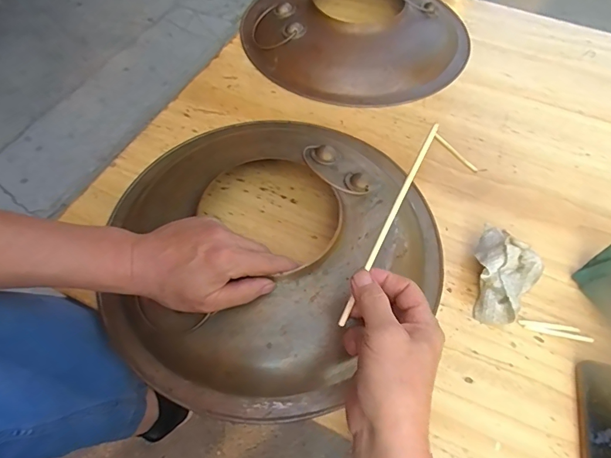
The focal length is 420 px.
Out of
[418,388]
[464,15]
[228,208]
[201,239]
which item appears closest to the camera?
[418,388]

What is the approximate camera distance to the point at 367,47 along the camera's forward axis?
1.966 ft

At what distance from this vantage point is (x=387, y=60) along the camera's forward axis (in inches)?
23.70

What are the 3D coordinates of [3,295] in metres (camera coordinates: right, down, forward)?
(-0.252, 0.056, 0.350)

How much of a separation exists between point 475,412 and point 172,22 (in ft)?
4.852

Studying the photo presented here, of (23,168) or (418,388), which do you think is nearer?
(418,388)

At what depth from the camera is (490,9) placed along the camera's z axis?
0.717m

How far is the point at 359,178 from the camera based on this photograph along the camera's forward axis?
0.462 meters

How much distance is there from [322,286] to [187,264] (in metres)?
0.125

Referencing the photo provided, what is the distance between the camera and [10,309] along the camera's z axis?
34.7cm

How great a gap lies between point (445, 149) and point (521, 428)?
329 mm

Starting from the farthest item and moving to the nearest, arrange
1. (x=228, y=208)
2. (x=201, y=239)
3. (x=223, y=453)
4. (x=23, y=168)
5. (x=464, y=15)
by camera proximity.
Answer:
1. (x=23, y=168)
2. (x=223, y=453)
3. (x=464, y=15)
4. (x=228, y=208)
5. (x=201, y=239)

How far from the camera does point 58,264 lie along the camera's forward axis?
31.7 centimetres

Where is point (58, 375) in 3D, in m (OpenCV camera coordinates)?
(-0.216, 0.128, 0.366)

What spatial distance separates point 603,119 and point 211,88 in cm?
55.5

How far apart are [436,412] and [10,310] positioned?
374 mm

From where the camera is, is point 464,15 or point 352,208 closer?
point 352,208

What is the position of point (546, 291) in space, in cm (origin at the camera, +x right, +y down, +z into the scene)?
(25.6, 6.6, 44.5)

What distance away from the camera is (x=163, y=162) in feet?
1.714

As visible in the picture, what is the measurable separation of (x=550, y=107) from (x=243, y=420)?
0.580m

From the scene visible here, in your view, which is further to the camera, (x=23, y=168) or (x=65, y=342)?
(x=23, y=168)

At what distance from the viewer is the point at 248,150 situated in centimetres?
47.8

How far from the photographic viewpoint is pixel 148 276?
0.345 meters
